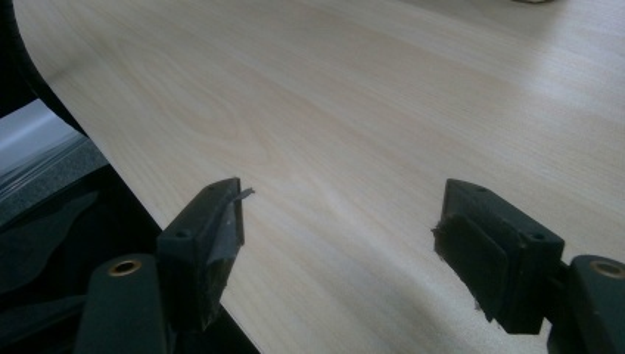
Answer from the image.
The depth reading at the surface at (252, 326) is 13.0 cm.
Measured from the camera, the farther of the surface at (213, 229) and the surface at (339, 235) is the surface at (339, 235).
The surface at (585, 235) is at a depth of 13.0 cm.
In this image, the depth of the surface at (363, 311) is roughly 12.7 cm.
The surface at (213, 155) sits 18.4 cm from the camera.
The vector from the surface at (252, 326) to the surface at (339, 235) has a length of 5.3 cm.
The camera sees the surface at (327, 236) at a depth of 14.6 cm.
